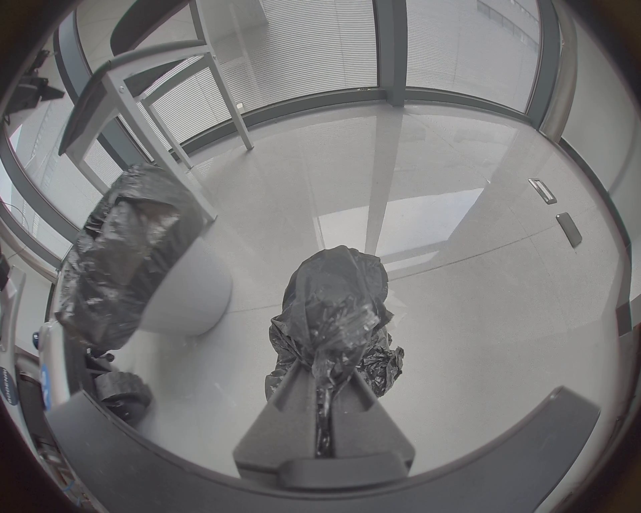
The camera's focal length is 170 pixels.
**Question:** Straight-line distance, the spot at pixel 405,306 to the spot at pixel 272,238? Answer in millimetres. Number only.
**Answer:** 285

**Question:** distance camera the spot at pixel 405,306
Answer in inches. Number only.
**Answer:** 10.0

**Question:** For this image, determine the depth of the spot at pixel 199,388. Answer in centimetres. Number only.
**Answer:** 23.2

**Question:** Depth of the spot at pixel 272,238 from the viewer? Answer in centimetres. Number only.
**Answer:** 35.9

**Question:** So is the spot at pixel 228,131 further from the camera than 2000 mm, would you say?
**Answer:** No.

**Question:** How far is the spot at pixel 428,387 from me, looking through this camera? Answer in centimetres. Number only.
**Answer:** 19.0

